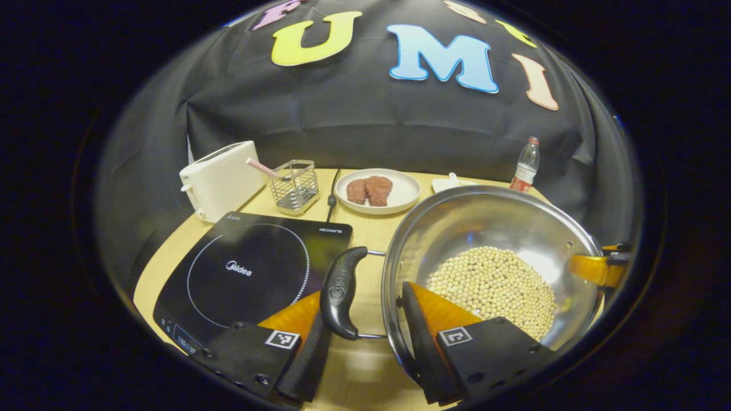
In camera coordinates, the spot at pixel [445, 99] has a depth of 42.3 cm.
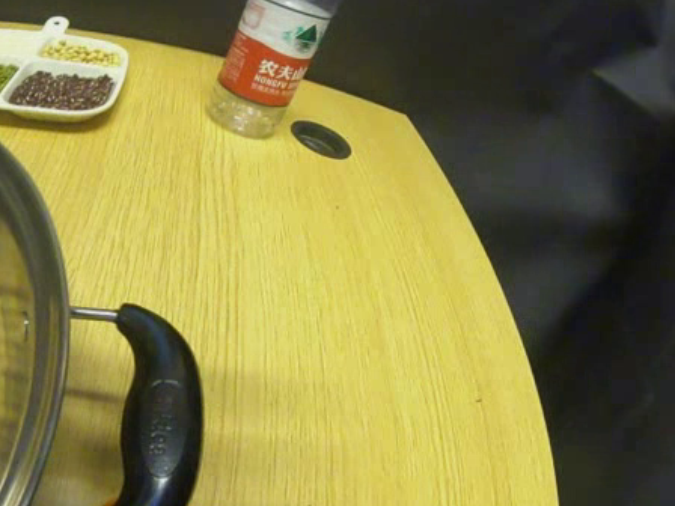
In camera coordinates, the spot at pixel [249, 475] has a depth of 17.4 cm.
